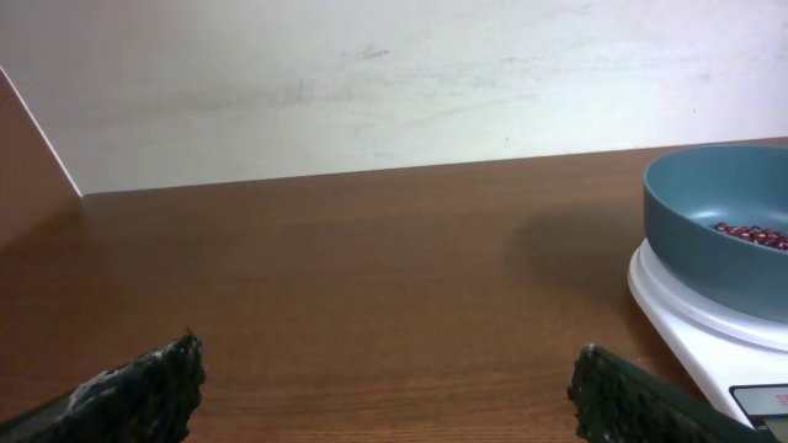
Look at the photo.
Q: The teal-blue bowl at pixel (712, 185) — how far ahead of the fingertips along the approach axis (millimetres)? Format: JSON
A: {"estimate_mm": 248}
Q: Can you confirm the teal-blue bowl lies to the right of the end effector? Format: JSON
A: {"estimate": true}
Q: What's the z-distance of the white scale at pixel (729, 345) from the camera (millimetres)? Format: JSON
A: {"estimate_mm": 258}
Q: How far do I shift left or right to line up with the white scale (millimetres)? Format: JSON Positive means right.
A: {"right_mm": 219}
